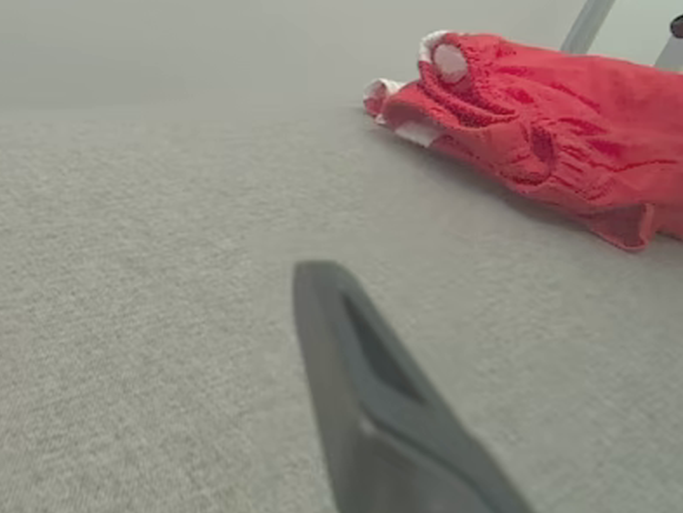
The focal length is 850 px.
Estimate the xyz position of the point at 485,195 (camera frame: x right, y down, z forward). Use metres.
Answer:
(0.066, -0.028, 0.427)

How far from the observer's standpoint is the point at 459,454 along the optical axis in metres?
0.082

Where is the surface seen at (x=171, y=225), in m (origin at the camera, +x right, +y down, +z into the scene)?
(-0.058, -0.010, 0.291)

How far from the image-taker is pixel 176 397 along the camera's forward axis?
21.5 cm

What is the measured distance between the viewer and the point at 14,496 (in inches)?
6.60

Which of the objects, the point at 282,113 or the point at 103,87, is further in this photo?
the point at 103,87

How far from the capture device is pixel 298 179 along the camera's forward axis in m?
0.371

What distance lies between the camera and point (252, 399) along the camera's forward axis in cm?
22.6

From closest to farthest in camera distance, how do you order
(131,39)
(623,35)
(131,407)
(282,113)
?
(131,407) → (282,113) → (131,39) → (623,35)

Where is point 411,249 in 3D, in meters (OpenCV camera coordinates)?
(0.026, -0.002, 0.343)

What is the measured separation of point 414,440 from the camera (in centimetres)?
8.2

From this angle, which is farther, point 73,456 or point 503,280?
point 503,280

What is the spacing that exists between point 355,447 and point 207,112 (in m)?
0.355

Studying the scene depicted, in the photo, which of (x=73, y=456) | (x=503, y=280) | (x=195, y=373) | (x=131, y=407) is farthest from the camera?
(x=503, y=280)

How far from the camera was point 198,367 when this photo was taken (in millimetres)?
228

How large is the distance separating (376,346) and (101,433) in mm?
120

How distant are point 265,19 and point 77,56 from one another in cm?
21.3

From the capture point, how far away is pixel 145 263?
26.4cm

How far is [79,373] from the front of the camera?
208 millimetres

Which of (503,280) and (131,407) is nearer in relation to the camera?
(131,407)

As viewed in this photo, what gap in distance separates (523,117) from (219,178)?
164mm

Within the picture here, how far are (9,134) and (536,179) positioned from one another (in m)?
0.238

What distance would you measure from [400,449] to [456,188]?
0.345 meters
